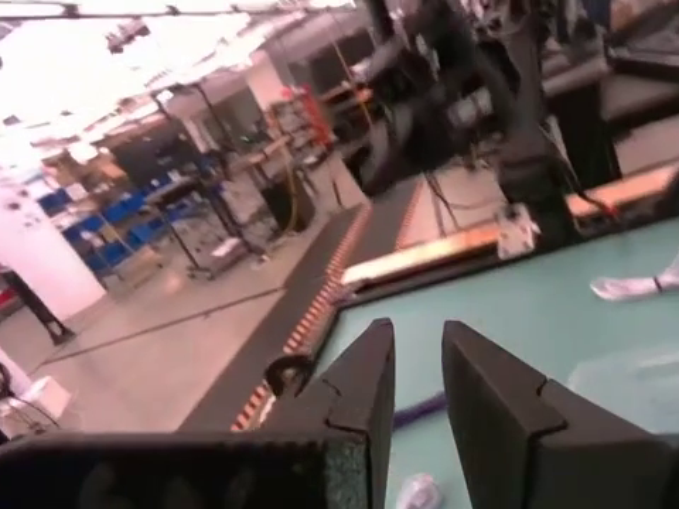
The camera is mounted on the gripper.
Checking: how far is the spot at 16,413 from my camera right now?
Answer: 342.6 cm
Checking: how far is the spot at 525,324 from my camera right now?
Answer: 54.5 cm
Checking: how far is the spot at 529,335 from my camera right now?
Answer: 52.5 cm
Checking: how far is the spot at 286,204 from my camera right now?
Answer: 519.7 cm
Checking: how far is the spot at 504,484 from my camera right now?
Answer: 6.6 cm
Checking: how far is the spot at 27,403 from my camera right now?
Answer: 347.3 cm
